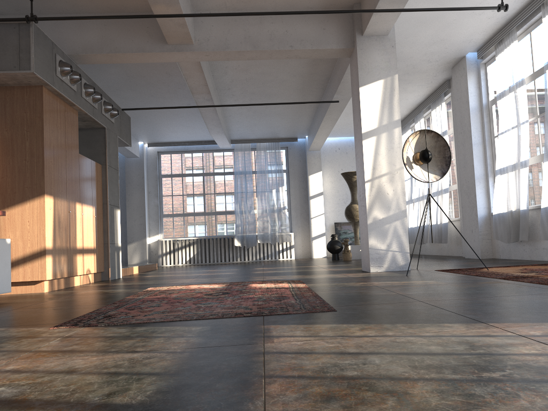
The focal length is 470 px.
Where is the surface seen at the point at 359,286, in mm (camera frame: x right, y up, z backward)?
(650, -698, -4681)

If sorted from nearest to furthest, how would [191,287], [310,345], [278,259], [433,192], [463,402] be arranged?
[463,402] → [310,345] → [191,287] → [433,192] → [278,259]

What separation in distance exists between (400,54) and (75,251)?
6.70m

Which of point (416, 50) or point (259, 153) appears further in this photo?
point (259, 153)

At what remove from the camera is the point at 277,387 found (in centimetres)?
146

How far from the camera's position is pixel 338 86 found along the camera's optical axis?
922 cm

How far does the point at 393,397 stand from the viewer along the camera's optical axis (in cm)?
132

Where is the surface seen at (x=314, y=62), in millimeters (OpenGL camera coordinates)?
(401, 2983, -9209)

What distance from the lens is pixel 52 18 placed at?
5.72 m

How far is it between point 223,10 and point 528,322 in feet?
20.7

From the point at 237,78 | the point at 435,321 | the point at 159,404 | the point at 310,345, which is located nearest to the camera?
the point at 159,404

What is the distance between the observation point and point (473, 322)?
2.40 m

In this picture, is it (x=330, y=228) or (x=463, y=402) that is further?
(x=330, y=228)

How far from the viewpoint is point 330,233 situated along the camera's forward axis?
620 inches

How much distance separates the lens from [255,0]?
678 cm

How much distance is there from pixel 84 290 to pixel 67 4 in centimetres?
398

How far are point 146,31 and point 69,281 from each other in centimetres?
382

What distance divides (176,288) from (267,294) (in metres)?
1.57

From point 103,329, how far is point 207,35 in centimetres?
538

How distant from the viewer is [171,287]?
553cm

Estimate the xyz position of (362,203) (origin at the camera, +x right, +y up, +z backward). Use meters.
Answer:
(1.02, 0.19, -7.08)

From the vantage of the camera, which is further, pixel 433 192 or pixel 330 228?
pixel 330 228

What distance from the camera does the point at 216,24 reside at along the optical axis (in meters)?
7.02
